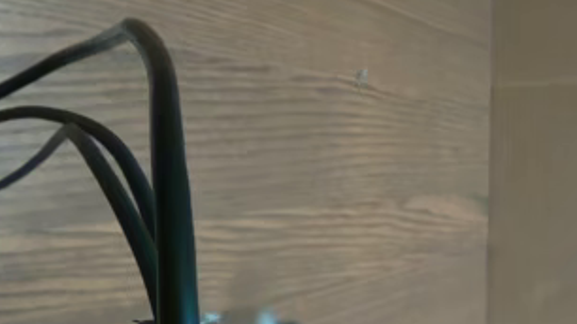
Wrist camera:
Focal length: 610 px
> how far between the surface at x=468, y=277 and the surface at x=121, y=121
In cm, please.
Straight line: 60.6 cm.
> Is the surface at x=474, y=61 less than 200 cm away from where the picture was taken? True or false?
True.
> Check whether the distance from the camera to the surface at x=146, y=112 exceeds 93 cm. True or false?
False.
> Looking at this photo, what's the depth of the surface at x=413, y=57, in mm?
It's about 718 mm away.
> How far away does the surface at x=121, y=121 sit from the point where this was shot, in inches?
Close to 15.2 in.
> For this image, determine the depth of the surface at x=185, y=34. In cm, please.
42.9 cm, roughly.
